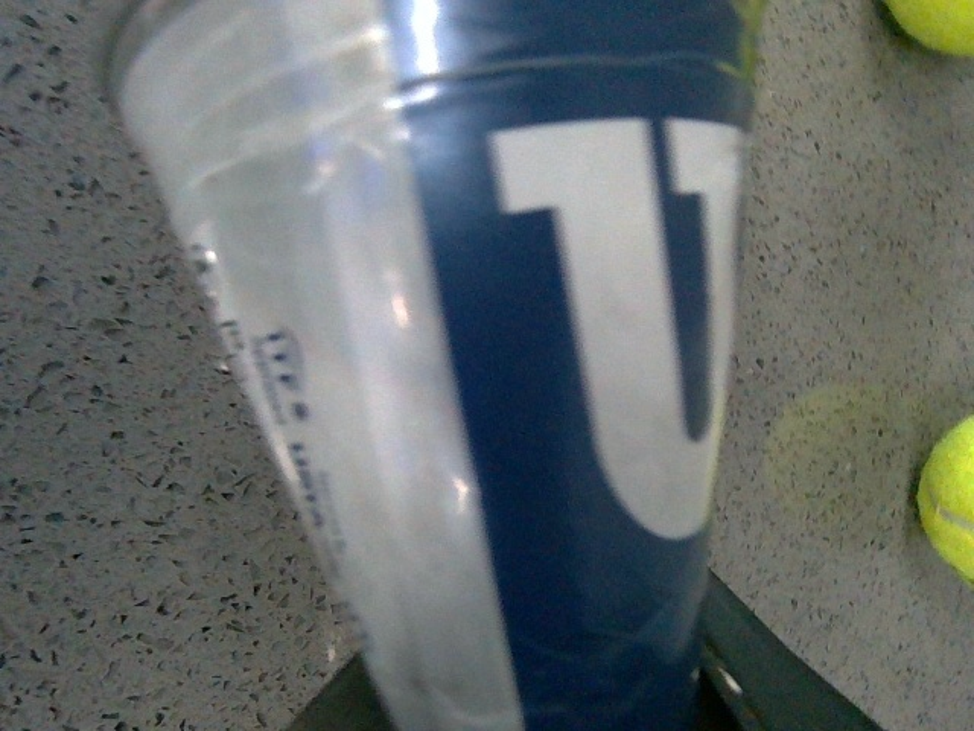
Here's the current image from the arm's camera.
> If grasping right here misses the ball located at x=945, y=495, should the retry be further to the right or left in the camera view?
right
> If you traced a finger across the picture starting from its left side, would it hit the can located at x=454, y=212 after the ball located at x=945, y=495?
no
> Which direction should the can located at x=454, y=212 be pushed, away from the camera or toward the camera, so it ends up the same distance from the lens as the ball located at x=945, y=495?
away from the camera
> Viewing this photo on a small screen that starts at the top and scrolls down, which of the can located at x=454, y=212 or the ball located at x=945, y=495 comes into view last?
the ball
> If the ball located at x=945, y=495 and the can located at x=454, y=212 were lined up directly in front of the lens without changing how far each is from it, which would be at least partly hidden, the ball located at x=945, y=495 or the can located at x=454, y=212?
the ball
